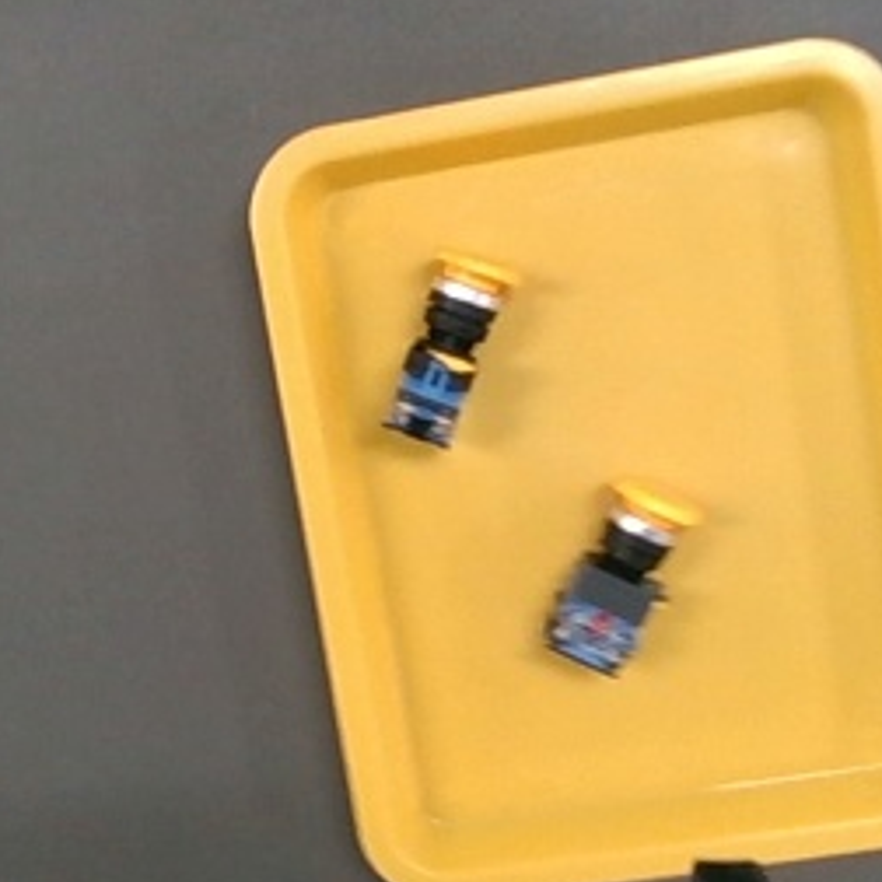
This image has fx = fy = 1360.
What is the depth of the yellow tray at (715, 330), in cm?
56.7
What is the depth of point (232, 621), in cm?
61.3
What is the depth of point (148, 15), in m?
0.587
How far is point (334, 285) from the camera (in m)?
0.589
